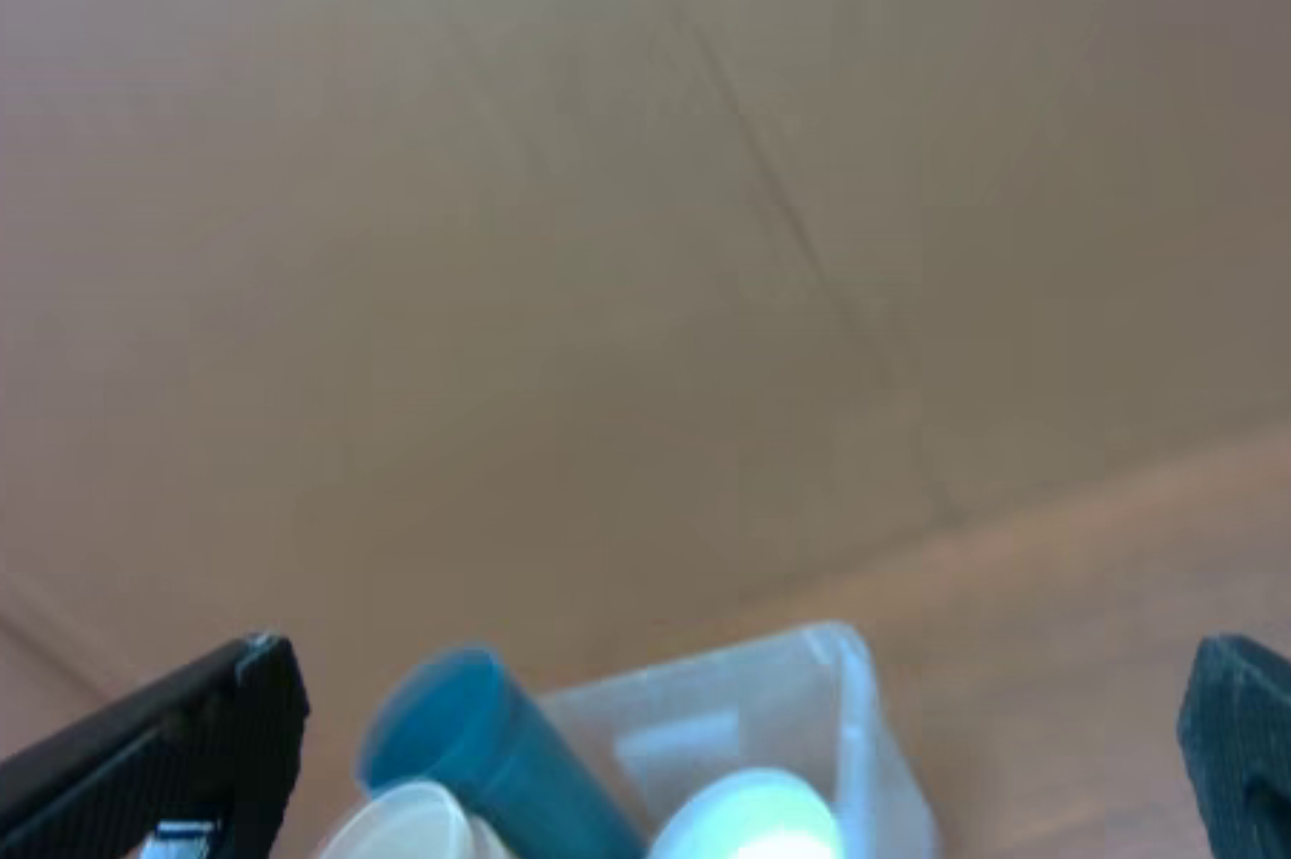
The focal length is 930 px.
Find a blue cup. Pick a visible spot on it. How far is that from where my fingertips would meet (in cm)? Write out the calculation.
Where the fingertips would meet: at (728, 692), depth ≈ 9.5 cm
Blue cup: at (456, 694), depth ≈ 51.8 cm
Ahead = object depth − fingertip depth = 51.8 − 9.5 = 42.3 cm
Right of the fingertips ≈ -15.3 cm
Down from the fingertips ≈ 15.7 cm
Distance = √(ahead² + right² + down²) = √(42.3² + (-15.3)² + 15.7²) = 47.6 cm
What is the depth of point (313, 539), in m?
0.802
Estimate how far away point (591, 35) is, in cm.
55.6
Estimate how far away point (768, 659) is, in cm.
51.7
